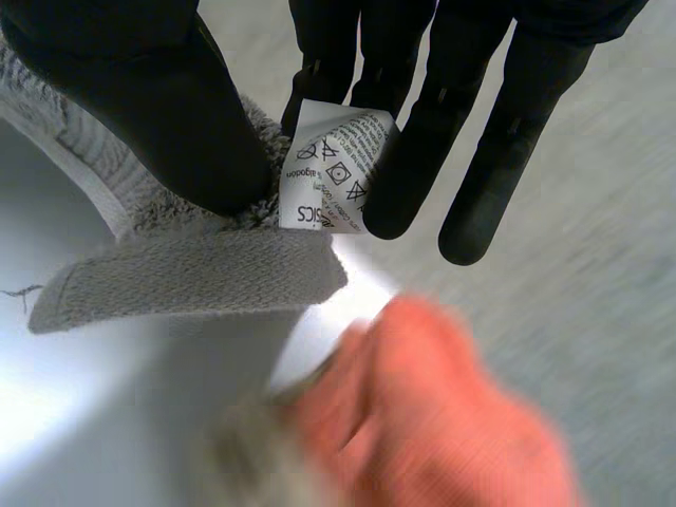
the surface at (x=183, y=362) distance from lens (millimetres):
250
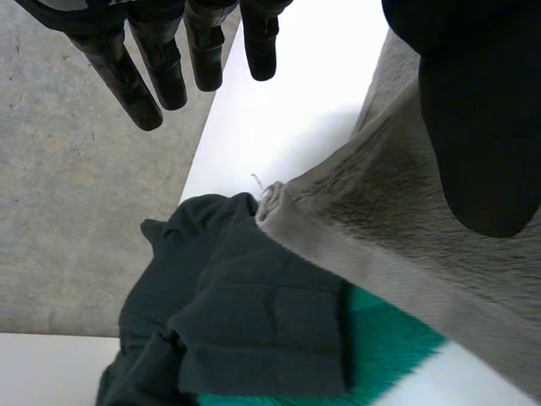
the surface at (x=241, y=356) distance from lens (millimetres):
171
